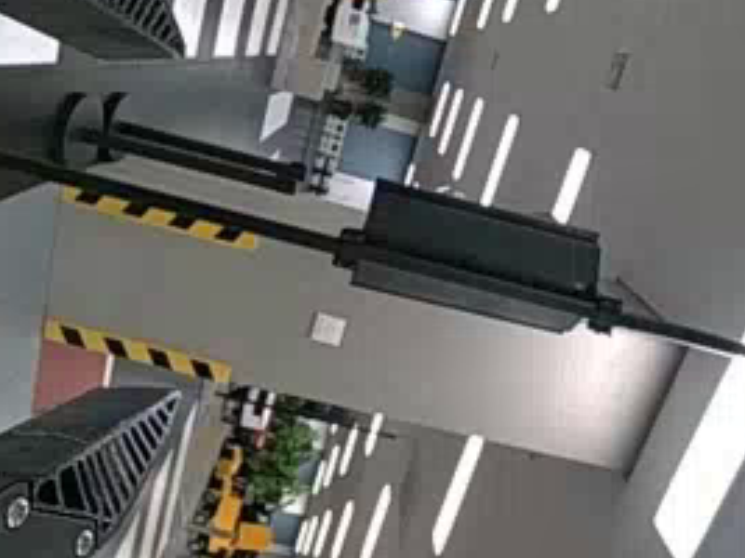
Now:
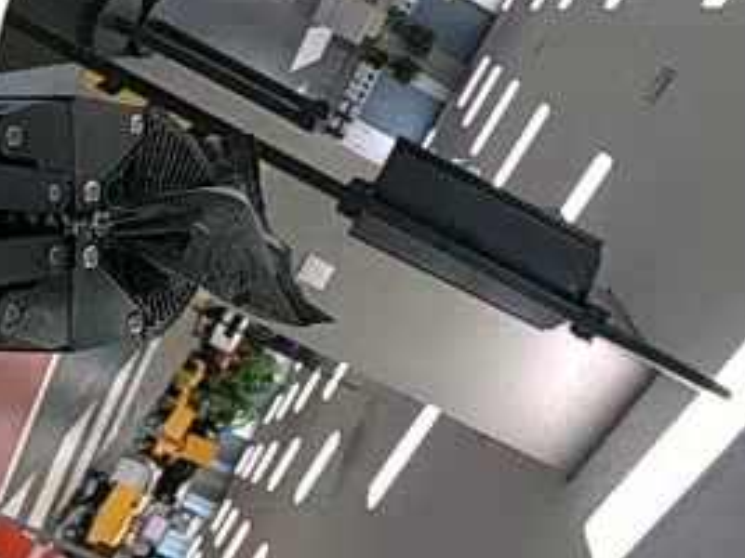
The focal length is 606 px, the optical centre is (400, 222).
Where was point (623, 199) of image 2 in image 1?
[610, 188]
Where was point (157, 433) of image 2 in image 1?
[208, 530]
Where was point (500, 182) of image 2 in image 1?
[487, 200]
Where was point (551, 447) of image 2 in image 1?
[600, 449]
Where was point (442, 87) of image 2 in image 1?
[411, 122]
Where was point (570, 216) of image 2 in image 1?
[562, 217]
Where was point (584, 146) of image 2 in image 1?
[561, 147]
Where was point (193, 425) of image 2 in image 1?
[243, 513]
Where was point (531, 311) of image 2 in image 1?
[545, 317]
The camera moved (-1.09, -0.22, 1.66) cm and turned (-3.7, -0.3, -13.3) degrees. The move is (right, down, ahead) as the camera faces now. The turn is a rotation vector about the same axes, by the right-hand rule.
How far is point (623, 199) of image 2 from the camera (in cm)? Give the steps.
In image 1: (610, 188)
Lens distortion: small
Corrected for the turn = (610, 188) rotated by (3.7, 0.3, 13.3) degrees = (621, 199)
Shift in x = 621 − 623 = -2 px, too small to triangulate
Depth ≈ 368.0 cm
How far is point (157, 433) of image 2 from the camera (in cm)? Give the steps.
In image 1: (208, 530)
Lens distortion: small
Corrected for the turn = (208, 530) rotated by (3.7, 0.3, 13.3) degrees = (157, 432)
Shift in y = 432 − 433 = -1 px, too small to triangulate
Depth ≈ 836.9 cm
